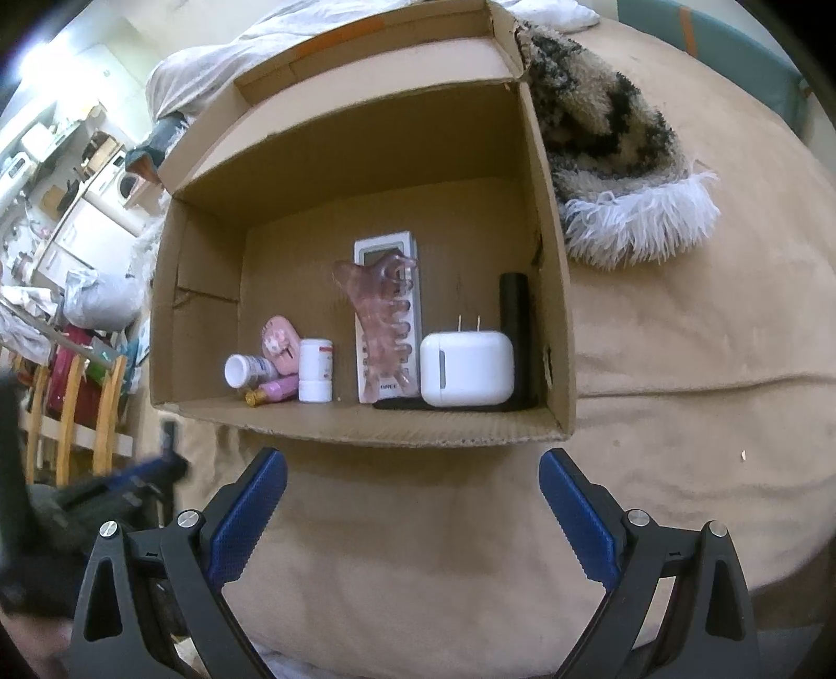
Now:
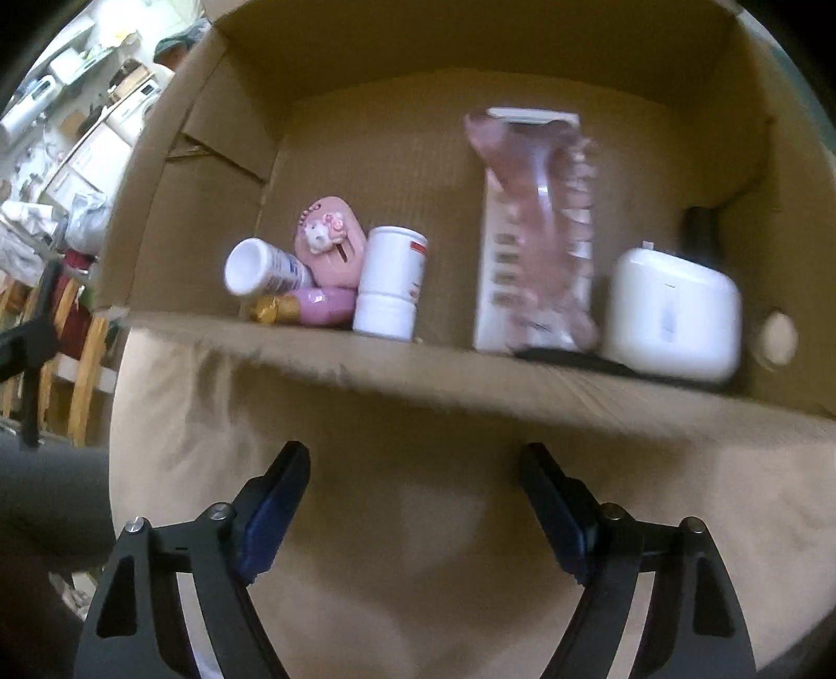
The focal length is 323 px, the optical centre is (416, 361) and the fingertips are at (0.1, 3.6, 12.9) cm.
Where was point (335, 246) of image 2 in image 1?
[284, 350]
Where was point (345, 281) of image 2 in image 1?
[293, 370]
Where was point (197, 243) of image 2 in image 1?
[205, 359]
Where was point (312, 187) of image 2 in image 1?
[266, 306]
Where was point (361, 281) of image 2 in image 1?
[299, 373]
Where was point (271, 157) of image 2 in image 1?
[237, 283]
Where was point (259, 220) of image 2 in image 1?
[239, 331]
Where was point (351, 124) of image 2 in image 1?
[283, 251]
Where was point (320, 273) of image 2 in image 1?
[279, 367]
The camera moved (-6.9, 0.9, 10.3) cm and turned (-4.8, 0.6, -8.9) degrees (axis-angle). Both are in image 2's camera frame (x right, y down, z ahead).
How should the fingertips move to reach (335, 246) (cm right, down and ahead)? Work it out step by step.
Match in image 1: (284, 350)
Lens distortion: too large to triangulate
Depth by eye ≈ 14.3 cm
Right of the camera ≈ -3.9 cm
Down from the camera ≈ -5.5 cm
Offset = (right, down, depth) - fingertips = (-3.9, -5.5, 14.3) - (0.1, 3.6, 12.9) = (-4.0, -9.1, 1.4) cm
Between the fingers? no
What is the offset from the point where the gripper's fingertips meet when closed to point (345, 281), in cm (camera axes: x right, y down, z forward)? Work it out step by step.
Match in image 1: (293, 370)
Lens distortion: too large to triangulate
Depth by eye ≈ 14.6 cm
Right of the camera ≈ -3.3 cm
Down from the camera ≈ -3.8 cm
Offset = (right, down, depth) - fingertips = (-3.3, -3.8, 14.6) - (0.1, 3.6, 12.9) = (-3.4, -7.4, 1.7) cm
Between the fingers? no
